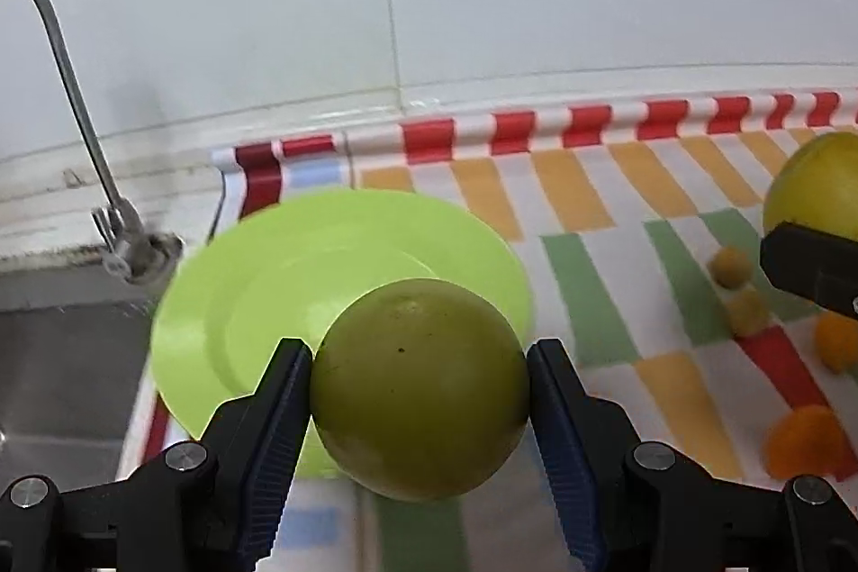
From the image, the width of the greenish-yellow round fruit @ (x=417, y=376) is estimated at 4cm.
Checking the lime-green plate against the greenish-yellow round fruit @ (x=417, y=376), the farther from the camera turns out to be the lime-green plate.
